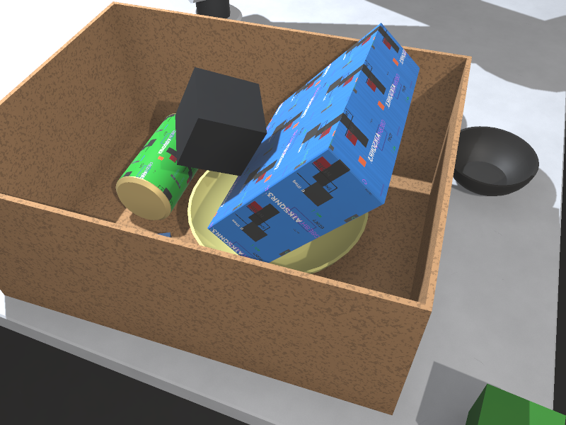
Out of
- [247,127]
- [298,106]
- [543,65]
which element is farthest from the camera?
[543,65]

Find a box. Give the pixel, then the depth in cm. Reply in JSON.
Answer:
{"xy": [322, 153], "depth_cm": 35.7}

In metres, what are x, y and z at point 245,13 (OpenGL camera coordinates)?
(-0.066, 0.353, -0.921)

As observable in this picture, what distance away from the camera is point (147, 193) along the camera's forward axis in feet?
1.817

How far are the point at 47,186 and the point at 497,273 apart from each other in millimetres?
483

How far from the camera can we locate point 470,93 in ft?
2.467

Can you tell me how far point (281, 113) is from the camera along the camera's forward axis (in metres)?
0.552

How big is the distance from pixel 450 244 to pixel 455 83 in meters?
0.171

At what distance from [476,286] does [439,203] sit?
15.9 centimetres

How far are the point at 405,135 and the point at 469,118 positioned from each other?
170 mm

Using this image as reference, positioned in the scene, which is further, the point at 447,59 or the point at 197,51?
the point at 197,51

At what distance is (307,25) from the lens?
88.8 cm

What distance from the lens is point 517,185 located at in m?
0.572

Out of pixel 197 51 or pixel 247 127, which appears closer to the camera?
pixel 247 127

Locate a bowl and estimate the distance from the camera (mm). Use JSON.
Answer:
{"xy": [494, 161], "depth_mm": 646}

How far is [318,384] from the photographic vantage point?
448 millimetres

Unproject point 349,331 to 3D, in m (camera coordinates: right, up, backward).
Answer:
(0.047, -0.084, -0.368)

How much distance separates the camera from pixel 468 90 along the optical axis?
2.486ft

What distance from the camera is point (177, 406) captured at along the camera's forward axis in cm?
138.3
